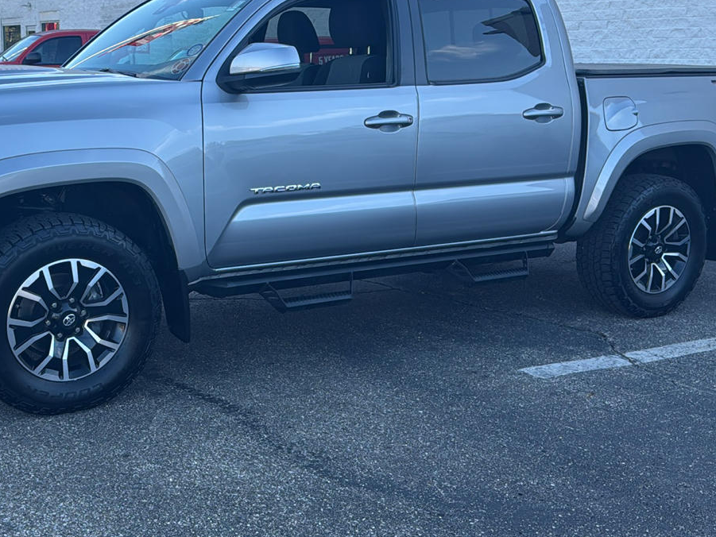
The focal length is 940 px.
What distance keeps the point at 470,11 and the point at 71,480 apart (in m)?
3.28

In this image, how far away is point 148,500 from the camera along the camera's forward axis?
3.29 m

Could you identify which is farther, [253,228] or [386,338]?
[386,338]

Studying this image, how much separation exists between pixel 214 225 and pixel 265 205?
0.90 ft

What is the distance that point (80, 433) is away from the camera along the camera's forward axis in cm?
382

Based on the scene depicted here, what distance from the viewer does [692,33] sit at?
10.8 meters

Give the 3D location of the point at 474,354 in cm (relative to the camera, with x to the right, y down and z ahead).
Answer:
(62, 46, 511)

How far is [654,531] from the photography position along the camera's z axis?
333cm

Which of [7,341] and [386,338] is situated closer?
[7,341]

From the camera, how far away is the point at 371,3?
4817mm

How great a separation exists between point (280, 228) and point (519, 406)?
1357 mm

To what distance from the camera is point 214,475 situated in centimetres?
351

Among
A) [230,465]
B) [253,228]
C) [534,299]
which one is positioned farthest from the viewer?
[534,299]

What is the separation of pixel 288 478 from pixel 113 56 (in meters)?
2.55

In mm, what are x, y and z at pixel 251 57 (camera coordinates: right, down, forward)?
(-469, -930, 4078)

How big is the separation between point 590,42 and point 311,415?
29.4 feet

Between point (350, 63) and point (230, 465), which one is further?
point (350, 63)

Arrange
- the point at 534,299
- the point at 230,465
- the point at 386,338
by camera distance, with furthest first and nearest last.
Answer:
1. the point at 534,299
2. the point at 386,338
3. the point at 230,465

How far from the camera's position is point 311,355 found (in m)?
4.98

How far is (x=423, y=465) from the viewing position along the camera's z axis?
3706 mm

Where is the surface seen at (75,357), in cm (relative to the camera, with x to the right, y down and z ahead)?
(-123, 39, 399)

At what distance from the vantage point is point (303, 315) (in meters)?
5.77

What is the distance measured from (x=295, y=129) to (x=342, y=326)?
5.21ft
